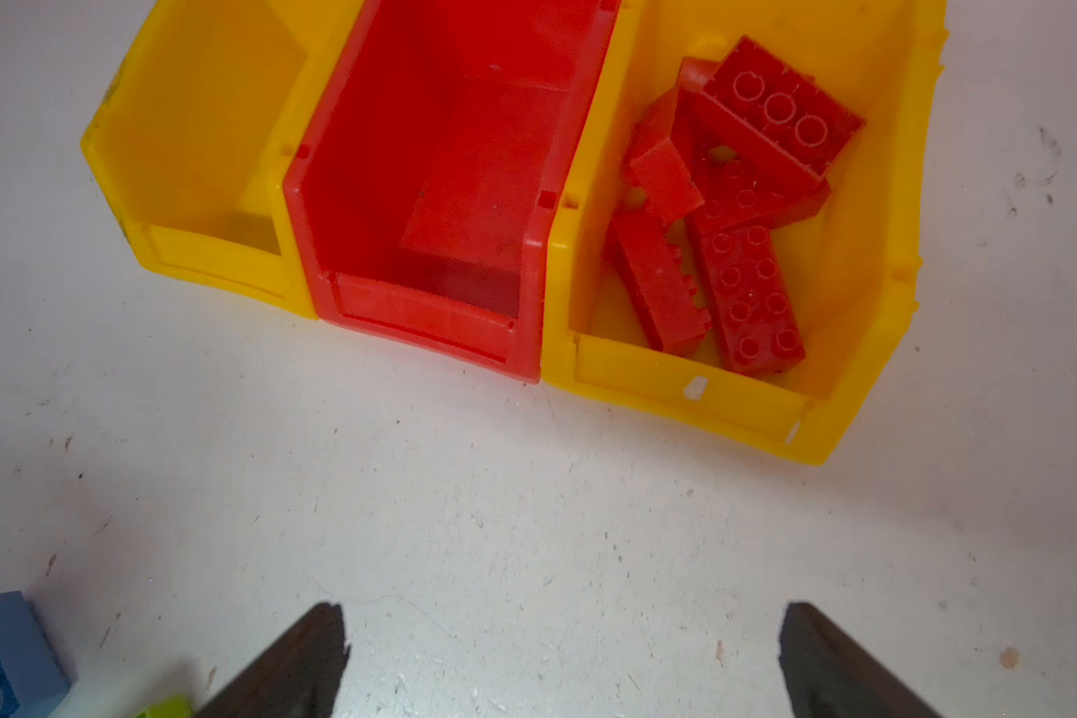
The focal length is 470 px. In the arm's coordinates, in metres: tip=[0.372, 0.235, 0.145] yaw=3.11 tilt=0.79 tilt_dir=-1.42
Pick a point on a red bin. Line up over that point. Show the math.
Red bin: pixel (464, 157)
Where the gripper would land: (603, 565)
Error right in the picture ≈ -0.074 m
Error up in the picture ≈ 0.211 m
Picture right, in the arm's axes = (cos(yaw), sin(yaw)) = (cos(3.11), sin(3.11)) = (-1.000, 0.032)
Picture up, in the arm's axes = (-sin(yaw), cos(yaw)) = (-0.032, -1.000)
Move = error right · picture right + error up · picture up = -0.074 · (-1.000, 0.032) + 0.211 · (-0.032, -1.000) = (0.067, -0.213) m
Target = tip + move = (0.372, 0.235) + (0.067, -0.213) = (0.439, 0.022) m
Distance to move = √(0.067² + (-0.213)²) = 0.223 m
Lined up before moving (within 0.02 m)? 0.223 ≥ 0.02, so no
